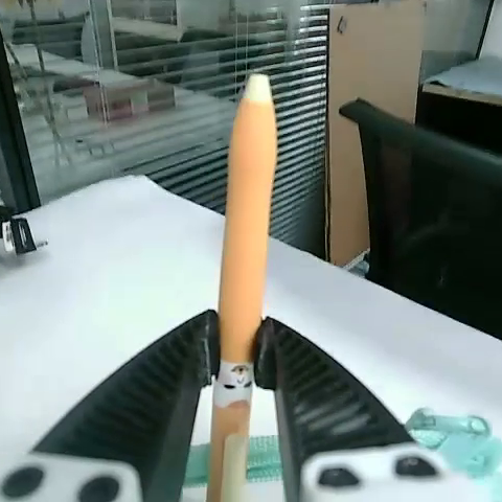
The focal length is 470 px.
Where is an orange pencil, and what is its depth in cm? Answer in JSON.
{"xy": [253, 146], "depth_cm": 12.2}
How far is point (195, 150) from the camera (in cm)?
99.6
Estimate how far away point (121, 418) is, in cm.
9.2
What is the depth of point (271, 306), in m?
0.527
